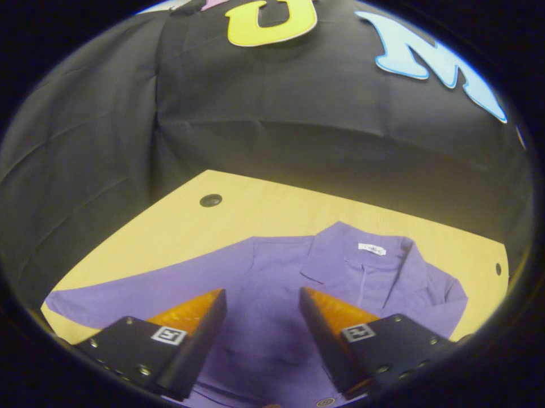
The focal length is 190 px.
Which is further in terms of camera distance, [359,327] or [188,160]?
[188,160]

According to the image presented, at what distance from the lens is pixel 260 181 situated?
0.476 meters

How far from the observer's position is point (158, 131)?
0.596 m

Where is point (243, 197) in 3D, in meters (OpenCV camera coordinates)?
(-0.067, -0.017, 0.414)

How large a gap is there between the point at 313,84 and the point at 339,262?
0.390 metres

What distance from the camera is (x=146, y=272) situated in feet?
0.730

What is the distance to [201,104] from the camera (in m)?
0.437

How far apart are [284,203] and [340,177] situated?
0.148 meters

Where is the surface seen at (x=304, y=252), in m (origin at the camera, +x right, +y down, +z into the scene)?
(0.050, 0.084, 0.268)

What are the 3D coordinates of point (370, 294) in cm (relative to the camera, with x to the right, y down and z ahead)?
(13.8, 13.9, 19.5)

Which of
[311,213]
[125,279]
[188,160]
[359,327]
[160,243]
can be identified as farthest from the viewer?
[188,160]

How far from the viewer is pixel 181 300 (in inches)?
7.46

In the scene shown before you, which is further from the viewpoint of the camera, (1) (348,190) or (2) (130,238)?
(1) (348,190)

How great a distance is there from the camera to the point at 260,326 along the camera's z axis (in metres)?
0.170

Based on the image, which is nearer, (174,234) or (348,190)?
(174,234)

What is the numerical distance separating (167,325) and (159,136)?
789 millimetres

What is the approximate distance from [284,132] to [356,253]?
329mm

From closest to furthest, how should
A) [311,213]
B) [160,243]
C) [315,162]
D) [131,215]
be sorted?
[160,243]
[311,213]
[315,162]
[131,215]

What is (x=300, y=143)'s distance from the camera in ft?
1.299

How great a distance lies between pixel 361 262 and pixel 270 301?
5.97 inches

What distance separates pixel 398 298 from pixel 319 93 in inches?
17.30

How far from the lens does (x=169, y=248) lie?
0.277 m

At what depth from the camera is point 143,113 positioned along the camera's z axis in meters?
0.529
